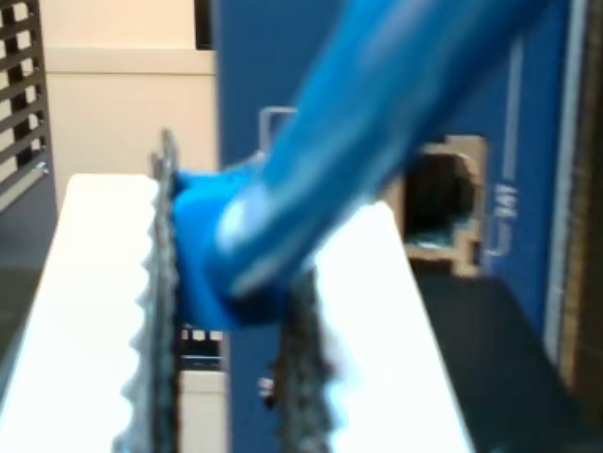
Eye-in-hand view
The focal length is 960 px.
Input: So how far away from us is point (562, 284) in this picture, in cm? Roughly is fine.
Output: Approximately 13 cm
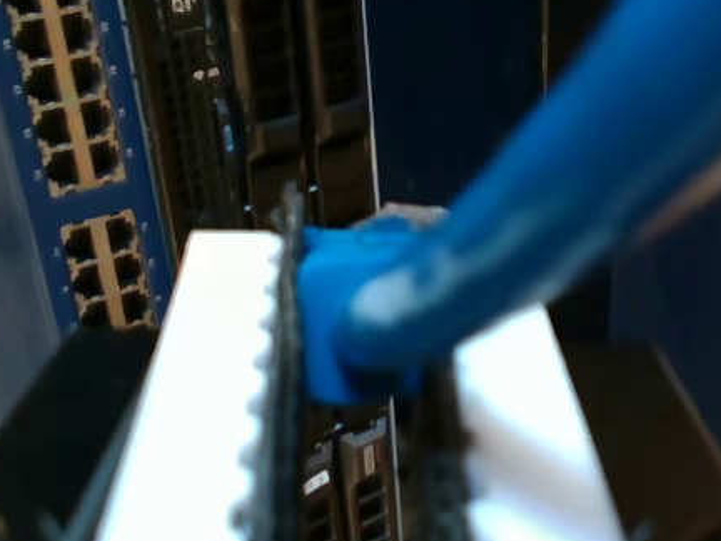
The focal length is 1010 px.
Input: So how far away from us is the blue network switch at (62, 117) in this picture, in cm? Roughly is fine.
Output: Approximately 31 cm
